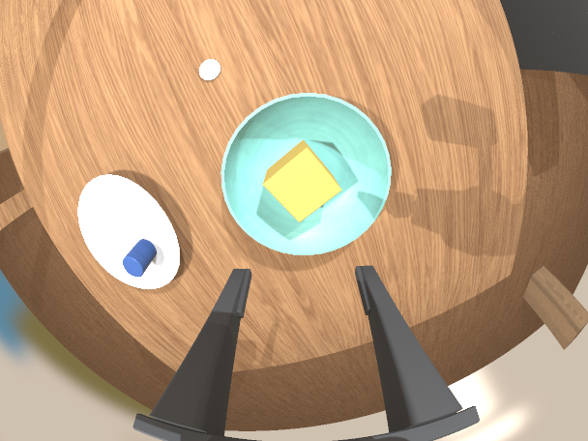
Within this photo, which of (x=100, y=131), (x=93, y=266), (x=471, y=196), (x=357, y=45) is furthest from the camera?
(x=93, y=266)

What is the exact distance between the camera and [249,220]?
0.242 metres

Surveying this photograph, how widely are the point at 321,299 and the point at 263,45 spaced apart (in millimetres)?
334

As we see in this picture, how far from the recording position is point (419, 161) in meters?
0.243

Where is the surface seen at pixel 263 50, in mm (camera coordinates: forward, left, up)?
(188, 31, 166)

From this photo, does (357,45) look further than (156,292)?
No

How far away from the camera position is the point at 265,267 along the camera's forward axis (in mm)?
306

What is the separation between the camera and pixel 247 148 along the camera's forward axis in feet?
0.712

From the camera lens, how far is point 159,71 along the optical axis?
0.188 metres

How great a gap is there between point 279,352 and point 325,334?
0.341 ft

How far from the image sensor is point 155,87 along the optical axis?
19.6 centimetres

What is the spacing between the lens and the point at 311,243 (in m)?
0.257

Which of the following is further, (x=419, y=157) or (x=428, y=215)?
(x=428, y=215)

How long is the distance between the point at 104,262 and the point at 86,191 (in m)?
0.118

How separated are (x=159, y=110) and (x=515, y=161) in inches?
19.22

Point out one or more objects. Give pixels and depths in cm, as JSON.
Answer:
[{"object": "plate", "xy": [123, 225], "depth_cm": 26.7}, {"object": "cube", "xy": [301, 182], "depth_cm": 19.8}, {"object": "bowl", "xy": [337, 149], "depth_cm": 23.4}, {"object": "cylinder", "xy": [139, 257], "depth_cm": 24.7}, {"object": "coin", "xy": [210, 70], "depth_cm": 19.2}]

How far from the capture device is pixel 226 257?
29.8 cm

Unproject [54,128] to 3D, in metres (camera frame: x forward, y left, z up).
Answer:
(0.195, 0.348, 0.133)
